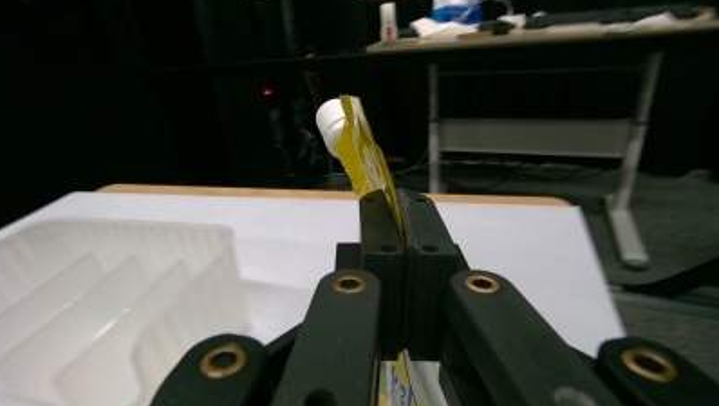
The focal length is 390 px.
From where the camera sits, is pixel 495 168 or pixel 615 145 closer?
pixel 615 145

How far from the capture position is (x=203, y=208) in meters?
0.560

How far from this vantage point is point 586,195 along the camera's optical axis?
171.6cm

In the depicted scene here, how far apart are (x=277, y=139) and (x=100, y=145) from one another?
0.716m

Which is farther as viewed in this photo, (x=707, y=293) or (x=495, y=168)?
(x=495, y=168)

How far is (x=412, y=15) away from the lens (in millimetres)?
1528

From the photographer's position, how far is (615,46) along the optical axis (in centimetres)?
97.6

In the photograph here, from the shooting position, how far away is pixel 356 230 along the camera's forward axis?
0.462 meters

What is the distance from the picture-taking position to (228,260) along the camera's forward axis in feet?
0.994

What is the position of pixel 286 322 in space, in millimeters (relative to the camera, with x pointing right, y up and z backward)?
(-64, -104, -342)

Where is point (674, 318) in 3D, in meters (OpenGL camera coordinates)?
(0.900, -0.330, -1.110)

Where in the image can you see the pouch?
(365, 157)

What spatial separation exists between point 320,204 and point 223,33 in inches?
54.35

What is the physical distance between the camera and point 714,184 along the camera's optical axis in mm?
1705

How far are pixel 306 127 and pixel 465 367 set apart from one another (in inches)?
81.03

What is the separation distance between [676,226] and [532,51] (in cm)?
99.3

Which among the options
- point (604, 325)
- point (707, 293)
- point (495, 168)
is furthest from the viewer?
point (495, 168)

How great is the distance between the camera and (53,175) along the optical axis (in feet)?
4.188
